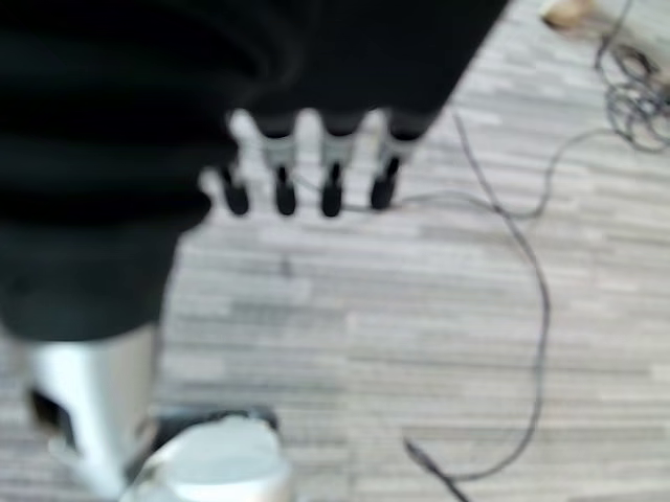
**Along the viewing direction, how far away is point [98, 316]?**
The range from the camera to point [98, 316] is 8.1 centimetres.

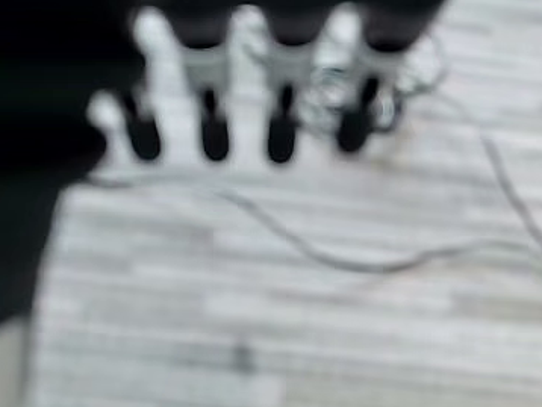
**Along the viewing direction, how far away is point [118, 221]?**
The range from the camera to point [118, 221] is 49.3 centimetres.

